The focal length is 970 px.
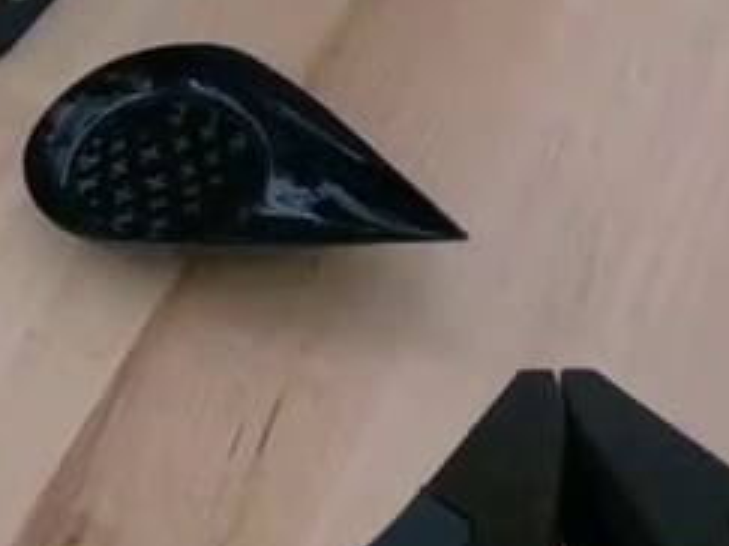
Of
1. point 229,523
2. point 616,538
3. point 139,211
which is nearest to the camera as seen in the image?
point 616,538

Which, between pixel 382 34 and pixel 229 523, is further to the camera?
pixel 382 34

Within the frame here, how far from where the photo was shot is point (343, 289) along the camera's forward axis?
0.607ft

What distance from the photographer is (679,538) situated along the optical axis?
6.4cm

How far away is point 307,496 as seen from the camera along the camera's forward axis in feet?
0.546

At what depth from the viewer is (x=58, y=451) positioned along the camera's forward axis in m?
0.179

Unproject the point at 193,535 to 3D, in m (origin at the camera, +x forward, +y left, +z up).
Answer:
(0.167, 0.028, -0.044)

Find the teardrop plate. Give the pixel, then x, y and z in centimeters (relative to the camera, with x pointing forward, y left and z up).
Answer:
(205, 169), at (19.0, 3.0, 2.0)

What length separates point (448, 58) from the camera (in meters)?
0.209

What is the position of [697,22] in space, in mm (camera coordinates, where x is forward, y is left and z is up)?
(203, -72, 54)

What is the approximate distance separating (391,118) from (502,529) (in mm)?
145

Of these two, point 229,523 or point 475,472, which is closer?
point 475,472

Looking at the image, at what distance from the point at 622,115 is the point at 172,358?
0.329ft

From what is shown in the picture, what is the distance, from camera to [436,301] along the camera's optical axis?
0.180 m

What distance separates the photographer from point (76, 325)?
19.1cm

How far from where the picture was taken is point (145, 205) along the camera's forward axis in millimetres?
187

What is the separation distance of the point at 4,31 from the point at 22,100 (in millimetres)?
22
